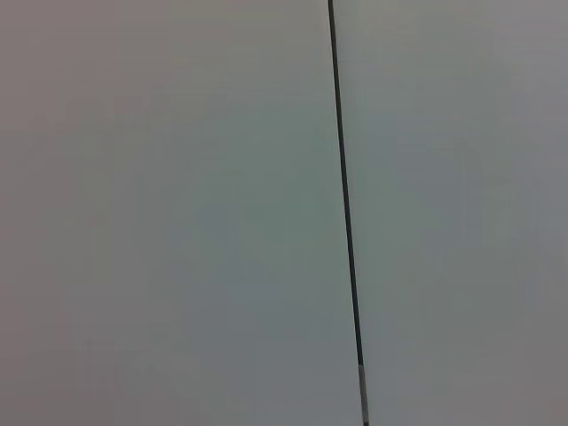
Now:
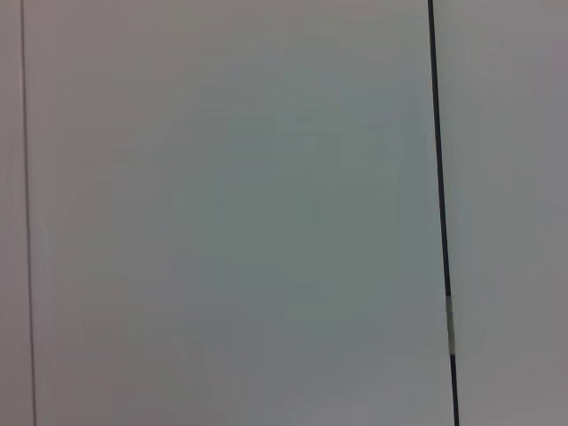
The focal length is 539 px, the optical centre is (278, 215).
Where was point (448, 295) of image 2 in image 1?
[361, 363]
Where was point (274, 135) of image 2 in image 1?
[191, 207]
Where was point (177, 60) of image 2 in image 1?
[94, 133]
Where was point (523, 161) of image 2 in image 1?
[424, 236]
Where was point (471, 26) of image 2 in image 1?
[374, 110]
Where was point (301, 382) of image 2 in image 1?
out of view
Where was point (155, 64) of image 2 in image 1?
[72, 135]
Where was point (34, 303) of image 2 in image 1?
out of view
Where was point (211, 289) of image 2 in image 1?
[125, 365]
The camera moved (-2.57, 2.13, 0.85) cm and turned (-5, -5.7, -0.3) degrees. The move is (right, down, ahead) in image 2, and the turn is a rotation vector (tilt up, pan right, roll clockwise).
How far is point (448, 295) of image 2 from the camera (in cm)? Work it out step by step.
In image 1: (361, 363)
Lens distortion: small
Corrected for the turn = (361, 363) rotated by (5, 5.7, 0.3) degrees = (414, 316)
Disparity in x = 414 - 448 = -34 px
Pixels from centre = 414 - 278 = 136 px
Depth = (focal length * move right - pixels from centre * move ahead) / disparity = (539 * (-2.57) - 136 * 0.85) / (-34) = (-1385.23 - 115.6) / (-34) = -1500.83 / (-34) = 44.1 cm
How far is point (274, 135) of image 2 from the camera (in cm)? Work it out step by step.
In image 1: (191, 207)
Lens distortion: small
Corrected for the turn = (191, 207) rotated by (5, 5.7, 0.3) degrees = (245, 160)
Disparity in x = 245 - 274 = -29 px
Pixels from centre = 245 - 278 = -33 px
Depth = (focal length * move right - pixels from centre * move ahead) / disparity = (539 * (-2.57) - (-33) * 0.85) / (-29) = (-1385.23 - (-28.05)) / (-29) = -1357.18 / (-29) = 46.8 cm
